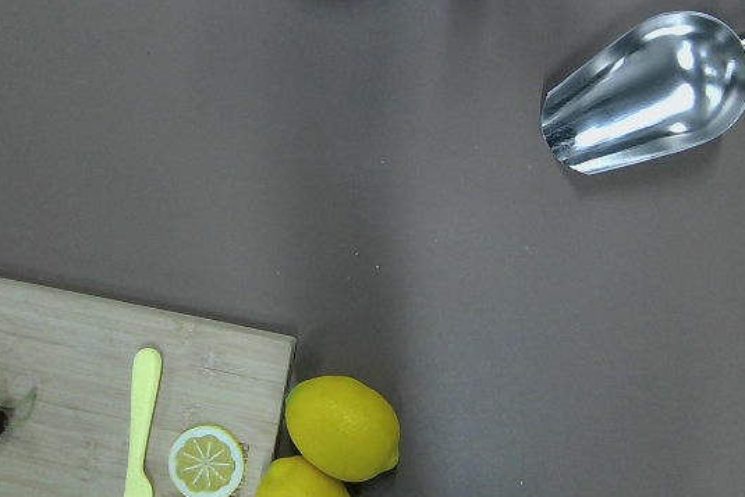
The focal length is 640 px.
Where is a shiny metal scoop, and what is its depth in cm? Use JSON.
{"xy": [669, 85], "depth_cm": 47.6}
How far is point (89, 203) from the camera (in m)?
0.53
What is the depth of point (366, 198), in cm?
51.4
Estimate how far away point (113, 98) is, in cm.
53.3
